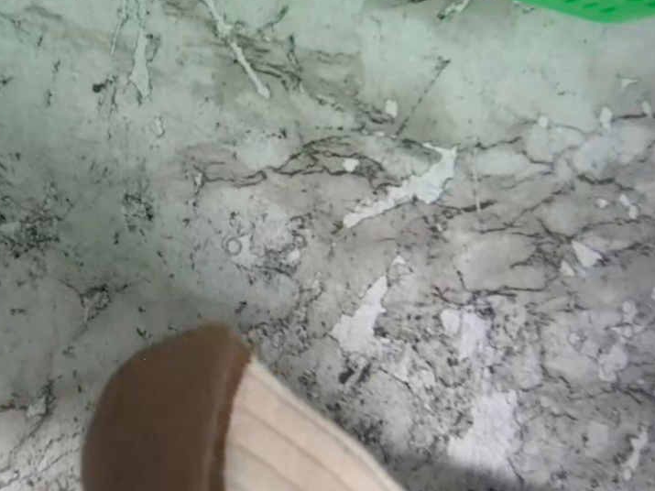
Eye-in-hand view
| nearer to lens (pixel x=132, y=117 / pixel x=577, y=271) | pixel x=132, y=117 |
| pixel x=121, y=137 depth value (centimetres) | 17.2 |
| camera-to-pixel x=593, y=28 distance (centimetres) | 26.0 |
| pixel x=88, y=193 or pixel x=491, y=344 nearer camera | pixel x=88, y=193 |
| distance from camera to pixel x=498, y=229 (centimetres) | 23.7 |
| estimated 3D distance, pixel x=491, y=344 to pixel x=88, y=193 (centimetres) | 14.3 |
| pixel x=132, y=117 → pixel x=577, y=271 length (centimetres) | 16.3 |
